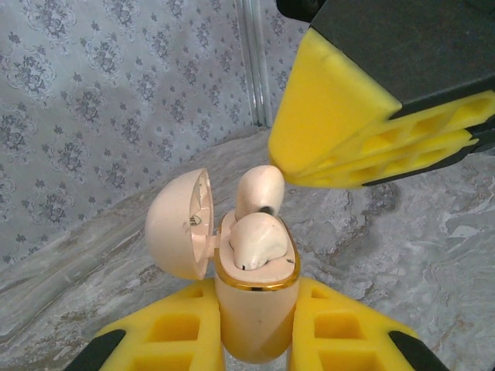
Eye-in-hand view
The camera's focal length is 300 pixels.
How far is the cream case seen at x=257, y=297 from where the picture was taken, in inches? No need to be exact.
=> Measured from the camera, the cream case seen at x=257, y=297 is 3in away.
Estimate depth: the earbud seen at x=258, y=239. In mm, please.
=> The estimated depth of the earbud seen at x=258, y=239 from the camera is 72mm.
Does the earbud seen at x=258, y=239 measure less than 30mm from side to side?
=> Yes.
